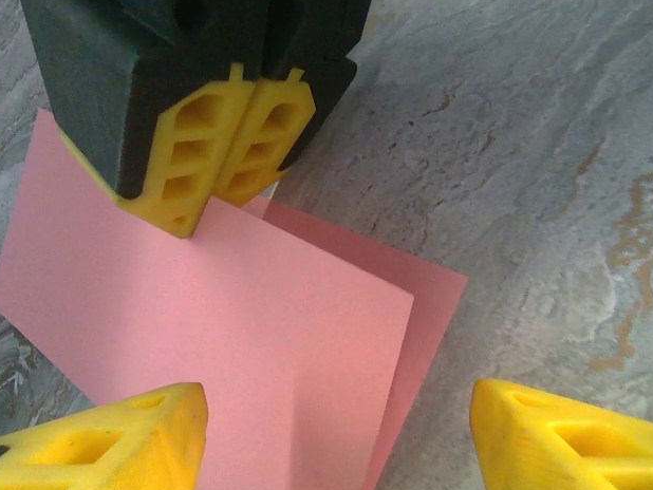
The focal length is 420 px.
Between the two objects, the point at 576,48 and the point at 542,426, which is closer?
the point at 542,426

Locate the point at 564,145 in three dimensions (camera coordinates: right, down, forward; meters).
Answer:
(0.068, -0.028, 0.117)

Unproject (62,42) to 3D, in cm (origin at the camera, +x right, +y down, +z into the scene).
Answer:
(-5.3, -4.0, 8.3)

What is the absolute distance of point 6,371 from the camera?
0.617 ft

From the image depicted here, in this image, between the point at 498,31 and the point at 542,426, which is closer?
the point at 542,426

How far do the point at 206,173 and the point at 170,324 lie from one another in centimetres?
5.4

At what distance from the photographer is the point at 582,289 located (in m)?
0.10

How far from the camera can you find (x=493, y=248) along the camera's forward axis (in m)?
0.12

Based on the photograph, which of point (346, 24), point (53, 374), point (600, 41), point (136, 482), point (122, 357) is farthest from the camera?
point (53, 374)

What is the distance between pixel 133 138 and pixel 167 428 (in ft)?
0.17

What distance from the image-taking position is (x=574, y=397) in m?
0.10

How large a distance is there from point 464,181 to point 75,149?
0.10 metres

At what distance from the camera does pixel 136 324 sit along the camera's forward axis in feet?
0.45

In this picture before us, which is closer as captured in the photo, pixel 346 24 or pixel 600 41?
pixel 346 24

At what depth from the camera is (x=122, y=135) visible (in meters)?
0.08

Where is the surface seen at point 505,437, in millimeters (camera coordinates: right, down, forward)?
(33, 36, 76)

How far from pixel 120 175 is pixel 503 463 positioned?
0.09 meters

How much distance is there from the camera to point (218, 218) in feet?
0.38

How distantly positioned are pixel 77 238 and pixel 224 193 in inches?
2.99

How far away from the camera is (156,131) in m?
0.08

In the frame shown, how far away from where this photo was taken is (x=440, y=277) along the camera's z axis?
0.396ft

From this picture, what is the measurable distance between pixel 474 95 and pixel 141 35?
10.1 centimetres

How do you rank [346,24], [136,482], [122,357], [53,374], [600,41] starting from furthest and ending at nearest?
[53,374], [122,357], [600,41], [346,24], [136,482]
